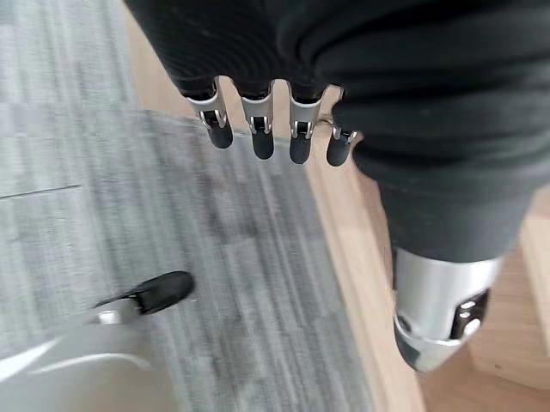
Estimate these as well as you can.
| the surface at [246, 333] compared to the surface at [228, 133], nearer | The surface at [228, 133]. |
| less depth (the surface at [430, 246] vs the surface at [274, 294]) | The surface at [430, 246]. |
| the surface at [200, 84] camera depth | 4.1 inches. |
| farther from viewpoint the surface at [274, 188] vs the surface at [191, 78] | The surface at [274, 188]. |
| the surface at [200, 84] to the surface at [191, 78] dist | 0.5 inches. |
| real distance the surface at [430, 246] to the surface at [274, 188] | 25.3 inches. |
